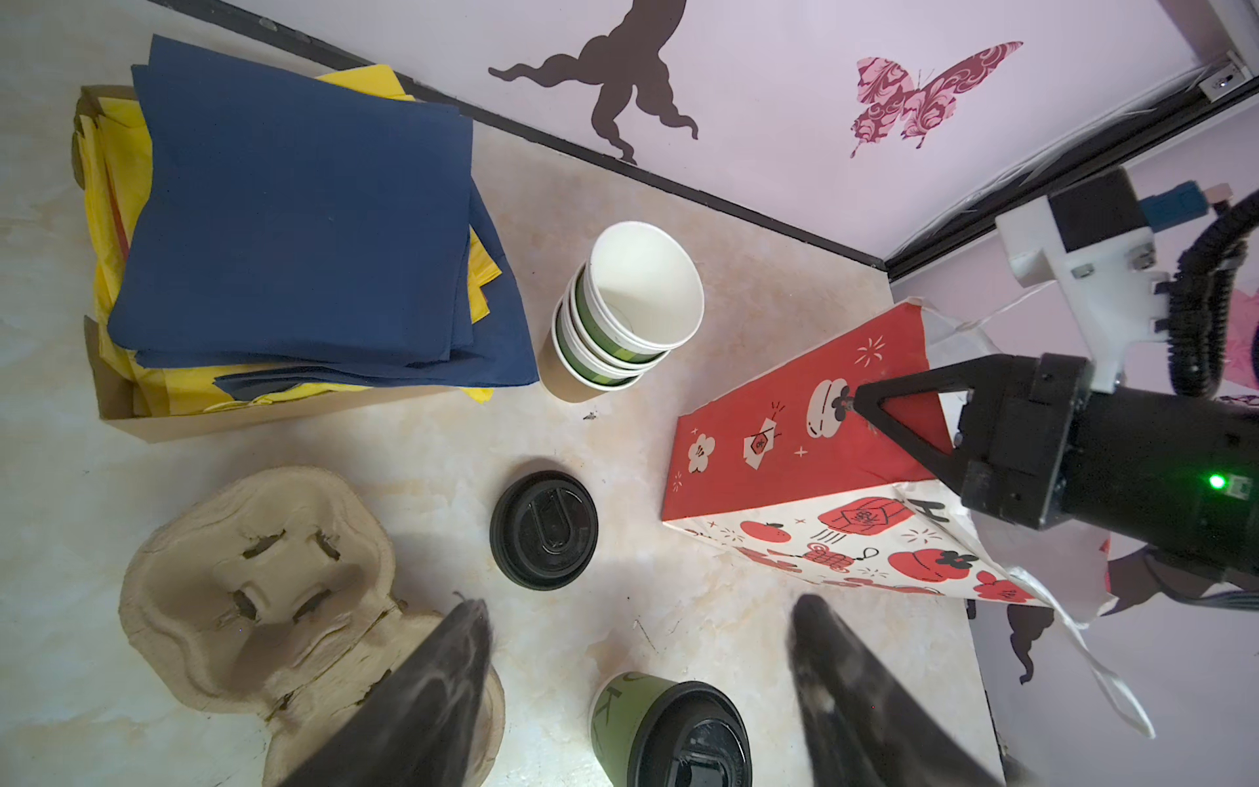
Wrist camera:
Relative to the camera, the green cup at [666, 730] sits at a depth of 27.2 centimetres.
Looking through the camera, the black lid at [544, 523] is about 35.6 centimetres away.
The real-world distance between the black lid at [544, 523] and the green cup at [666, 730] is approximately 15.6 centimetres.
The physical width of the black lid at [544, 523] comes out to 8.7 centimetres.
